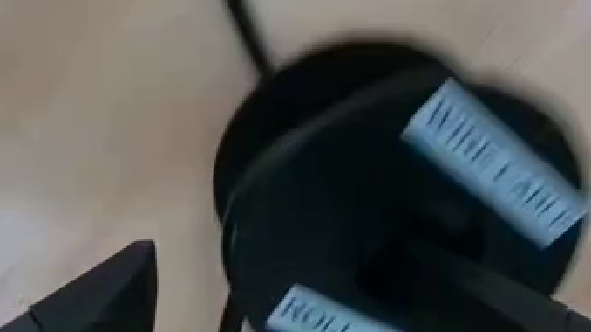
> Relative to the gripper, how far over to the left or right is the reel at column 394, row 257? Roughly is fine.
0.02 m to the right
